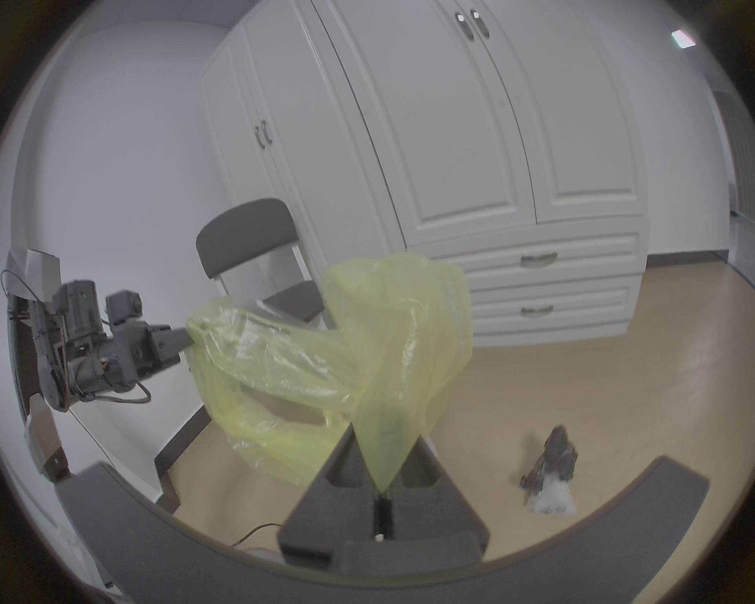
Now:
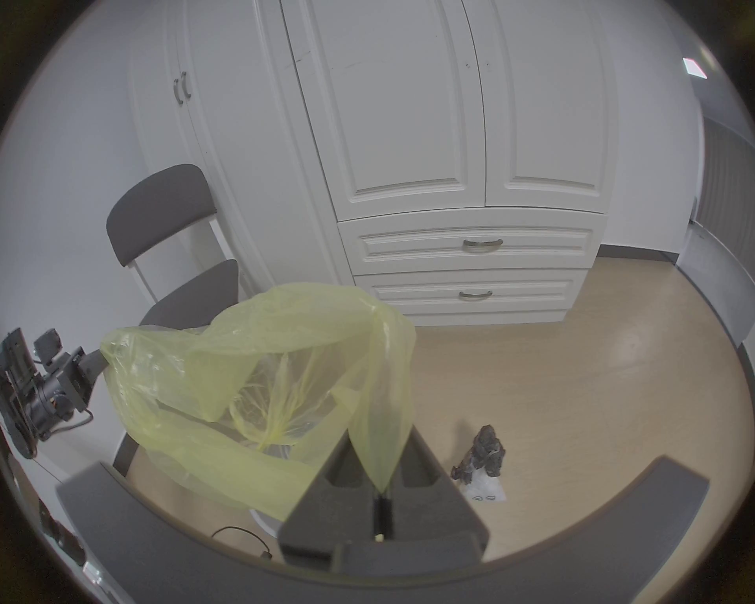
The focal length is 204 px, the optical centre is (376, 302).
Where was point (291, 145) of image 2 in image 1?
[365, 183]
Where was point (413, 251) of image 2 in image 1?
[476, 271]
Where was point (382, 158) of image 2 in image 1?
[443, 190]
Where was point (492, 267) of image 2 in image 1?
[550, 281]
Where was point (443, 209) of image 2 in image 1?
[500, 229]
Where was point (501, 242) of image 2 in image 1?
[556, 255]
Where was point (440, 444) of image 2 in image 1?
[508, 457]
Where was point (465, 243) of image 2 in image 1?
[522, 259]
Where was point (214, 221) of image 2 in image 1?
[295, 247]
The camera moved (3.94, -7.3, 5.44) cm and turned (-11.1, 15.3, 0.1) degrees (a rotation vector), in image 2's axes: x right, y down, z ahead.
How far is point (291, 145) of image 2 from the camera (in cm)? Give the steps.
In image 1: (365, 183)
Lens distortion: too large to triangulate
Depth ≈ 42.0 cm
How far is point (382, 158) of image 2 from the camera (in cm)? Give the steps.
In image 1: (443, 190)
Lens distortion: too large to triangulate
Depth ≈ 42.3 cm
